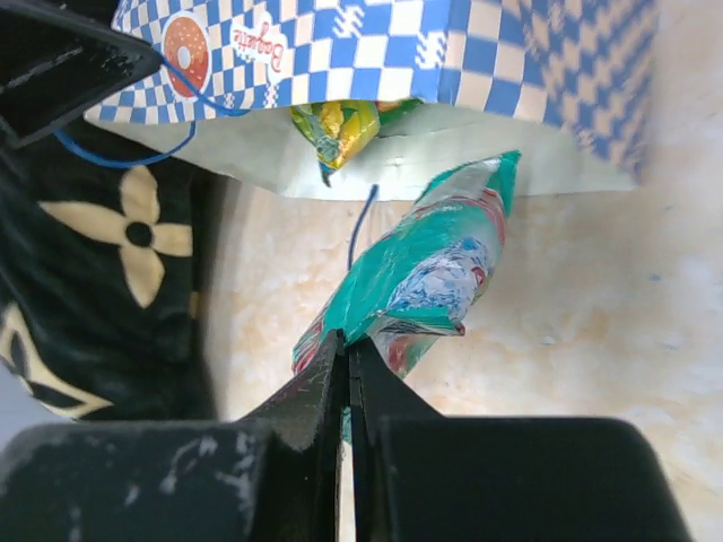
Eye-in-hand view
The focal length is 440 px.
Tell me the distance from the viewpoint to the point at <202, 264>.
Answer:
53.3 centimeters
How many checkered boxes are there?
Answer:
Just one.
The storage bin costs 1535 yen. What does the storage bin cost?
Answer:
The storage bin costs 1535 yen.
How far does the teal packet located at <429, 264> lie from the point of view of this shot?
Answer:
13.5 centimeters
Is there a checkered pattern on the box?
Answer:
Yes, blue and white checks.
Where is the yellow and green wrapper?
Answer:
The yellow and green wrapper is in the checkered box.
